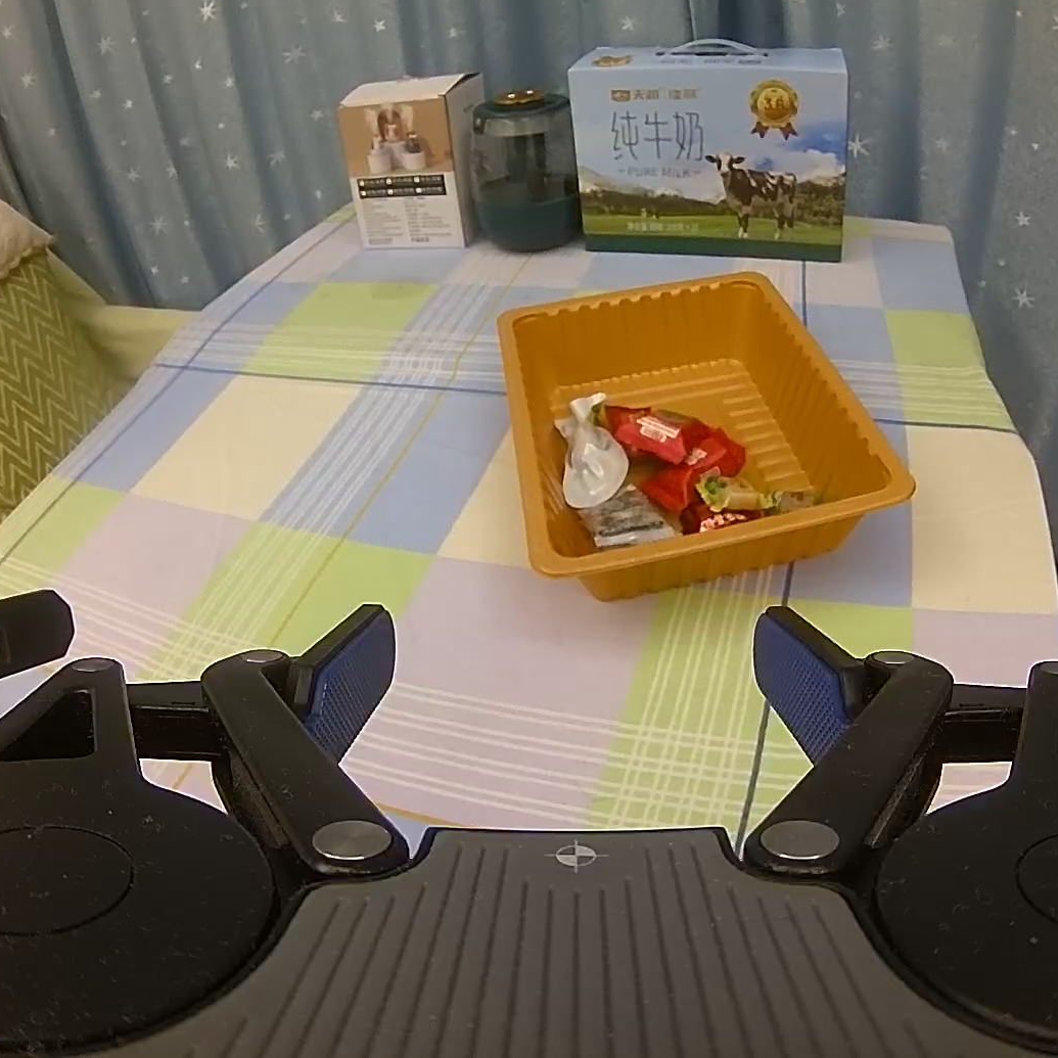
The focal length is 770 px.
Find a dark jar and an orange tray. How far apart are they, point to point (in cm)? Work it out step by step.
Dark jar: pixel (526, 173), depth ≈ 78.4 cm
Orange tray: pixel (867, 461), depth ≈ 43.4 cm
Difference in the image plane ≈ 37.1 cm
Depth difference = 78.4 − 43.4 = 35.0 cm
Straight-line distance = √(difference in the image plane² + depth difference²) = √(37.1² + 35.0²) = 51.0 cm
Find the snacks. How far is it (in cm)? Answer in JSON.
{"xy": [673, 466], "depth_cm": 49.7}
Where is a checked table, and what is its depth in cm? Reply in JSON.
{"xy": [332, 466], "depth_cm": 57.0}
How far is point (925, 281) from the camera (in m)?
0.70
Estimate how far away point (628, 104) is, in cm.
70.6
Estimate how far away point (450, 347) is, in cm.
68.7
